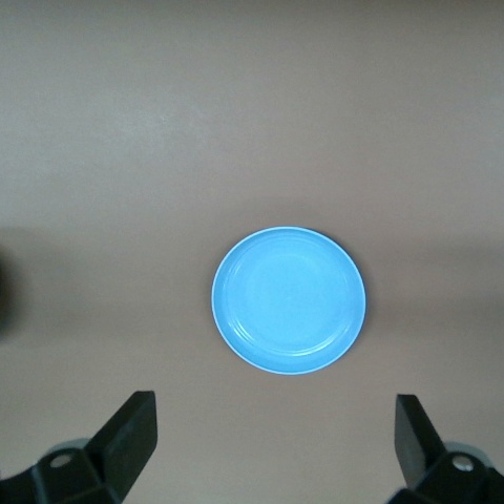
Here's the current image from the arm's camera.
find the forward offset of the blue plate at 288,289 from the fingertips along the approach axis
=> around 0.375 metres
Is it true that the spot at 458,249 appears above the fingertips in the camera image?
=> yep
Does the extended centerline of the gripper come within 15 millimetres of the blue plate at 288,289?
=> nope
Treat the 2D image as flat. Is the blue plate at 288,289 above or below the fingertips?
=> above
